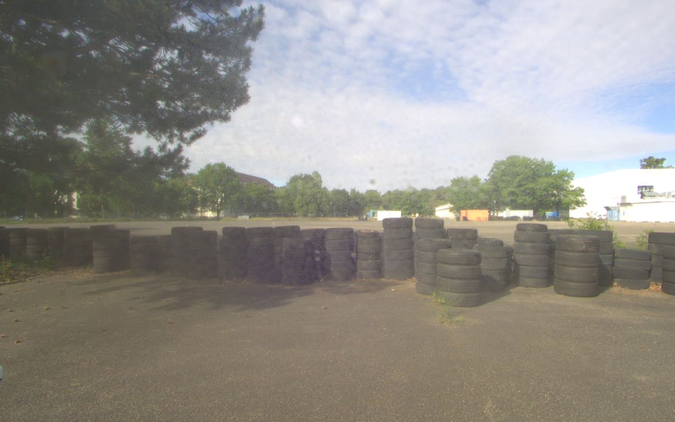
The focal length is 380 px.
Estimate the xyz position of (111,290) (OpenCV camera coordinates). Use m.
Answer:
(-4.35, 1.48, 7.38)

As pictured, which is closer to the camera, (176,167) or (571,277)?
(571,277)

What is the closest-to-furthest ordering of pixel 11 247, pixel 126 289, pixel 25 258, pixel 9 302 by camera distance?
1. pixel 9 302
2. pixel 126 289
3. pixel 25 258
4. pixel 11 247

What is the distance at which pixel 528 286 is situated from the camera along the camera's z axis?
734 cm

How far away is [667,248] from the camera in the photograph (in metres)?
7.42

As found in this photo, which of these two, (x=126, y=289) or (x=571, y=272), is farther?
(x=126, y=289)

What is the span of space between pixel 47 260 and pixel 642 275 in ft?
46.4

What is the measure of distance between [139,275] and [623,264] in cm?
1069

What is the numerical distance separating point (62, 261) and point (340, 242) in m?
8.83

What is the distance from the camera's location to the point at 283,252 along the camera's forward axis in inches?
314

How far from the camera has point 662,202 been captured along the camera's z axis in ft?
223

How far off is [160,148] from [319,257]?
7.89 metres

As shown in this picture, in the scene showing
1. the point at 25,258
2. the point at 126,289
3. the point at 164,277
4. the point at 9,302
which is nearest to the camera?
the point at 9,302

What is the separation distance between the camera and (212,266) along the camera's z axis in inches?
352

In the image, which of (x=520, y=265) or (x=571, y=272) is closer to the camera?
(x=571, y=272)

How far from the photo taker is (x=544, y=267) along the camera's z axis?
725 centimetres

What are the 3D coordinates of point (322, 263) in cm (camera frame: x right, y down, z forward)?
(-34, 113, 851)

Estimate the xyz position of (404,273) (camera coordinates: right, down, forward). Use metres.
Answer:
(1.43, 1.27, 8.09)

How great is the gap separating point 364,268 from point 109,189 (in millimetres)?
9013

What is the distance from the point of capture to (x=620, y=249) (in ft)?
25.4

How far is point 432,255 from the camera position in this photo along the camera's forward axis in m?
6.58

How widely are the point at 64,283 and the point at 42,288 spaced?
1.52 feet

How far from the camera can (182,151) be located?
1363 centimetres
